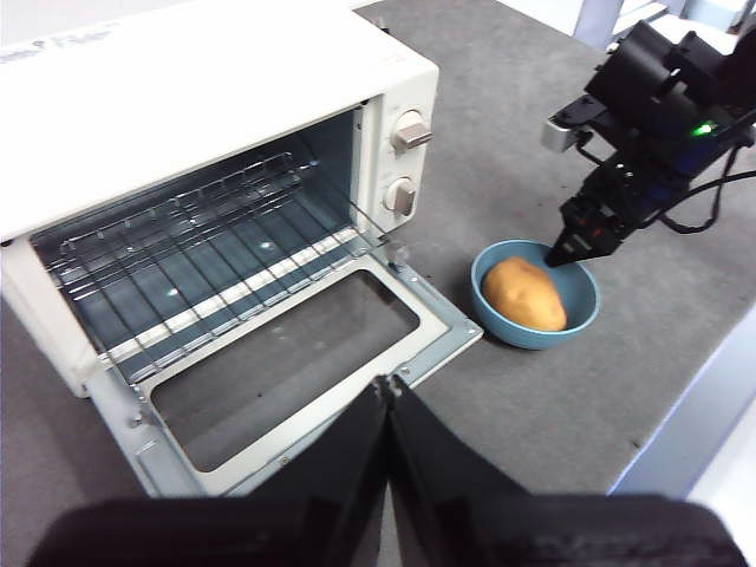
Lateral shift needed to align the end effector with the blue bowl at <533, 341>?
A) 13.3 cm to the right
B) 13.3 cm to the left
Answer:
A
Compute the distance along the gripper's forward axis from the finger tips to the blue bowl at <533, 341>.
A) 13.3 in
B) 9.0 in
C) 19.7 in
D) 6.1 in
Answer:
A
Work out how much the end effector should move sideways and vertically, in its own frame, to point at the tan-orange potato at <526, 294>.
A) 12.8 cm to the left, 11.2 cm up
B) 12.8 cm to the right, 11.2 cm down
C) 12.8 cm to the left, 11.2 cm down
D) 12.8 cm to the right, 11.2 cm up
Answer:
B
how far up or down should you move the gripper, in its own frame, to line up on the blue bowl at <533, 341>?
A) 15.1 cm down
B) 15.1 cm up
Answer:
A
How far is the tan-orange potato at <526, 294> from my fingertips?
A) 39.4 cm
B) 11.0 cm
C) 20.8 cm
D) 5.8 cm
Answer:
A
